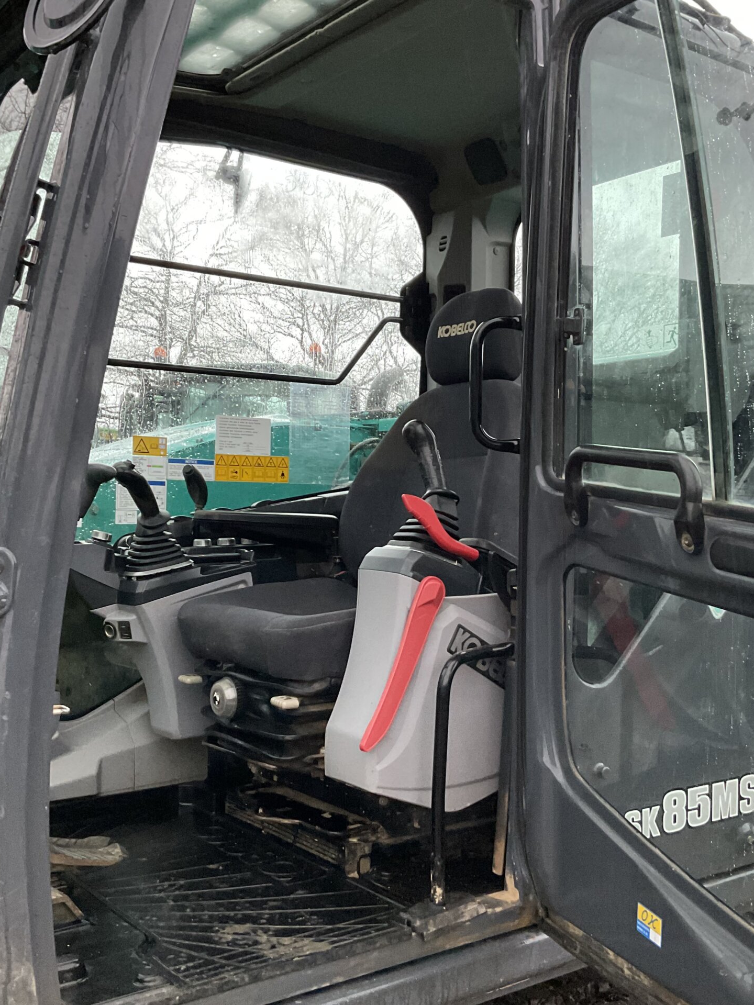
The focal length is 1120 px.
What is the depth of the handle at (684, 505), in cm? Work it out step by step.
Endpoints: (564, 498), (702, 498)
Real span ≈ 20.1 cm
Span in pixels = 702 - 564 = 138 px
Depth = focal length · real span / span in pixels = 1120 · 20.1 / 138 = 163.1 cm
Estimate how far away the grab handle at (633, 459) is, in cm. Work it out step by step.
Endpoints: (564, 483), (701, 505)
Real span ≈ 20.2 cm
Span in pixels = √((701 - 564)² + (505 - 483)²) = 139 px
Depth = focal length · real span / span in pixels = 1120 · 20.2 / 139 = 162.8 cm
